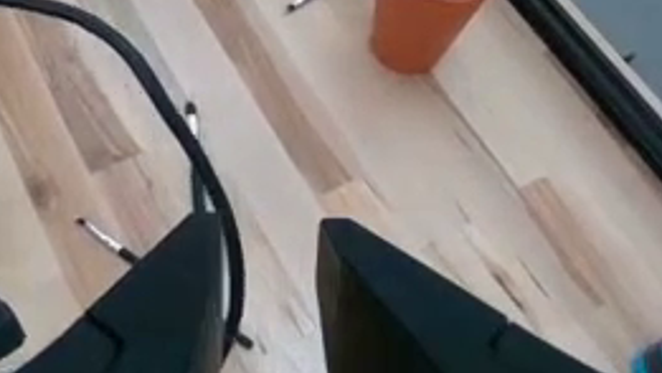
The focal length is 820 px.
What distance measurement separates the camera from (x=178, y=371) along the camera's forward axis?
0.066m

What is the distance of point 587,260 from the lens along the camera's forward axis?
590 mm

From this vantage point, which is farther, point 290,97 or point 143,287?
point 290,97

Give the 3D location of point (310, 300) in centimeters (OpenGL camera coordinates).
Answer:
(-1.5, -7.3, -54.5)

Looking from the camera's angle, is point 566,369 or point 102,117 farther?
point 102,117

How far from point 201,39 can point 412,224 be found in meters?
0.208

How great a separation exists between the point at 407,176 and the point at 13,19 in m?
0.319

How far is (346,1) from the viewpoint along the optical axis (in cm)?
65.4

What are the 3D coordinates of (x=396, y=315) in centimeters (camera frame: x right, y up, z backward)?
(0.6, -1.2, -8.0)

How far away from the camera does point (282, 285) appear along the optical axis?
1.789 ft

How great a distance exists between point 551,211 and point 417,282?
53.3 centimetres

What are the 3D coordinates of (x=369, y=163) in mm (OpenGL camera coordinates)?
(25, 17, -595)

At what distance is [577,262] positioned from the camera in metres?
0.589

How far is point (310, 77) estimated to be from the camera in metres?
0.618

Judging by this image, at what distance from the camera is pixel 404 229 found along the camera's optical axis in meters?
0.578

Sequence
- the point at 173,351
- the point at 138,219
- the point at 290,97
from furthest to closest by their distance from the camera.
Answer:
the point at 290,97 > the point at 138,219 > the point at 173,351

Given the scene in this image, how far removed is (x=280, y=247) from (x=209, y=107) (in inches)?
4.62

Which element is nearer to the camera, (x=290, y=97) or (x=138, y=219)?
(x=138, y=219)

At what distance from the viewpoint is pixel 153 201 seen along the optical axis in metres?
0.555

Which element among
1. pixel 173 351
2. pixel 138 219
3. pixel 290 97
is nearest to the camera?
pixel 173 351

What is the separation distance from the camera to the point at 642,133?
0.630 metres

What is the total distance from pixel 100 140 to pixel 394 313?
518 millimetres
